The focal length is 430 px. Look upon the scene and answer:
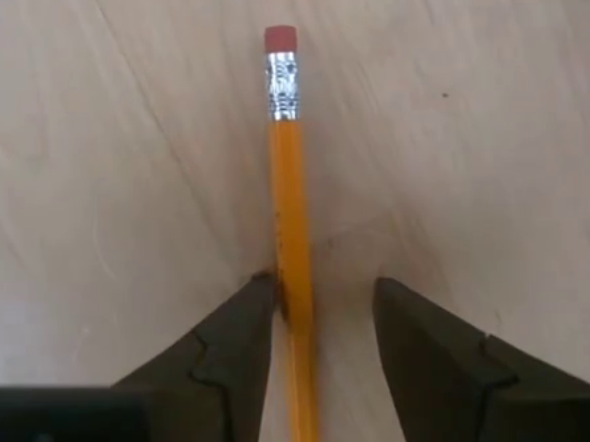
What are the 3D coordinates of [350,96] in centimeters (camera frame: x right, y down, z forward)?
(1.1, -2.6, 9.0)

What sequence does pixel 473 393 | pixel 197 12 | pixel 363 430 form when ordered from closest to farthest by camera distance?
1. pixel 473 393
2. pixel 197 12
3. pixel 363 430

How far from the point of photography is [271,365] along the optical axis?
0.338 ft

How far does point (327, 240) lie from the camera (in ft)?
0.317

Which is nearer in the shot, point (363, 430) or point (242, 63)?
point (242, 63)

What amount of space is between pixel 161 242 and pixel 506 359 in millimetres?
70

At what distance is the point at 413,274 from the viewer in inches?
3.89

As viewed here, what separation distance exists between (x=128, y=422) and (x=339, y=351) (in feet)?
0.244

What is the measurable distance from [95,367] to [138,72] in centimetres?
6.9

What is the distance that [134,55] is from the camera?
0.283ft

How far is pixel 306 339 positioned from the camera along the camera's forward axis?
99mm

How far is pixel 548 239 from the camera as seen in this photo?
3.86 inches

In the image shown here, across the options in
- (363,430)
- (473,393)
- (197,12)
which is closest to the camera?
(473,393)

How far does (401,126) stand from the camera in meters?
0.091

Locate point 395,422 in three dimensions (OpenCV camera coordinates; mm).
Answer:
(25, 50, 108)

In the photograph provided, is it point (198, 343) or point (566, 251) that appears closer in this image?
point (198, 343)

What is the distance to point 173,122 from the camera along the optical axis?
3.53 inches

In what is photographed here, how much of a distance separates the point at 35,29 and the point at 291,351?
3.44 inches

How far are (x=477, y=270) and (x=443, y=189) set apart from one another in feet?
0.068

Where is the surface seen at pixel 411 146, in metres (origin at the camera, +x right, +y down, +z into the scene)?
(0.024, -0.016, 0.092)

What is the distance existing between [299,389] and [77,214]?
0.065 meters

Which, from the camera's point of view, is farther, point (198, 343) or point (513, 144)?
point (513, 144)

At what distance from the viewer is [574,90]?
3.58 inches
